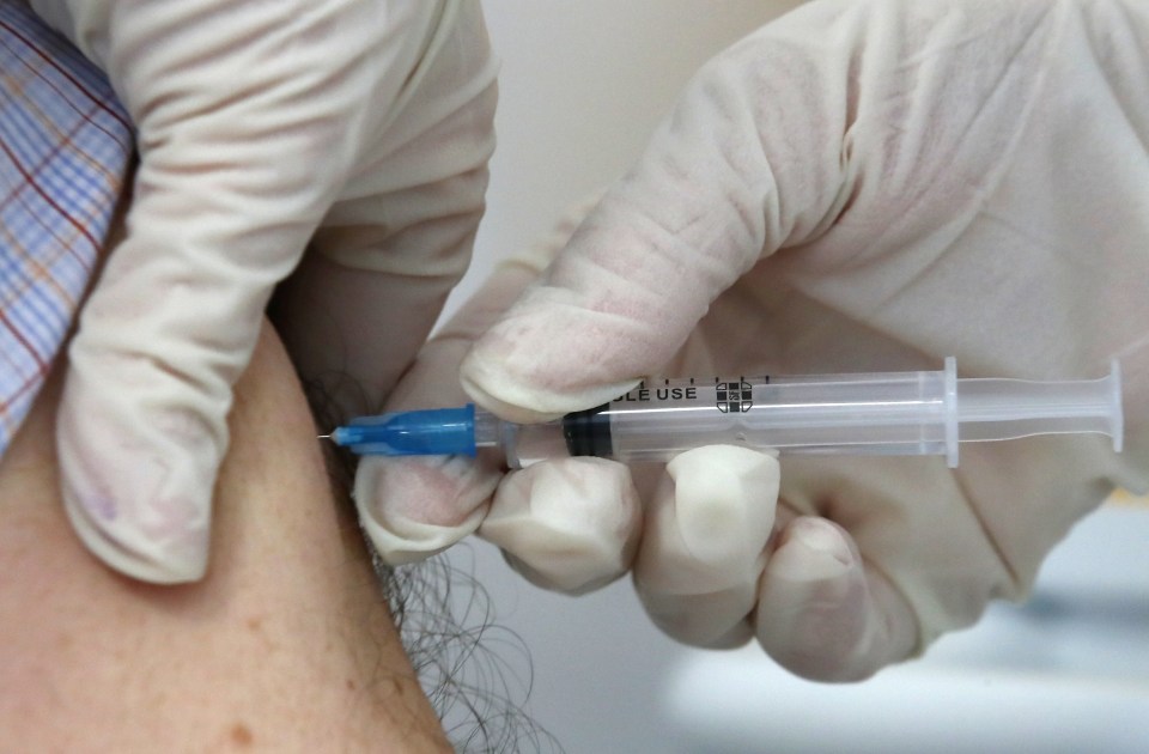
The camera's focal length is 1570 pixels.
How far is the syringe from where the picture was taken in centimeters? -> 19.6
